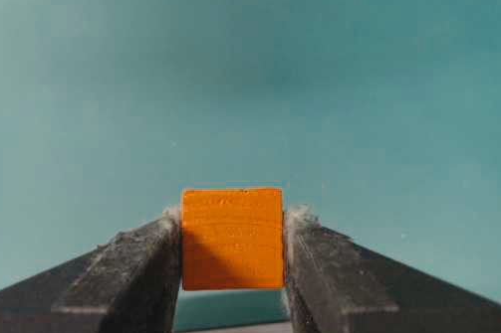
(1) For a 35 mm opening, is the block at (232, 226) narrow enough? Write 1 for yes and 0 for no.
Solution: 1
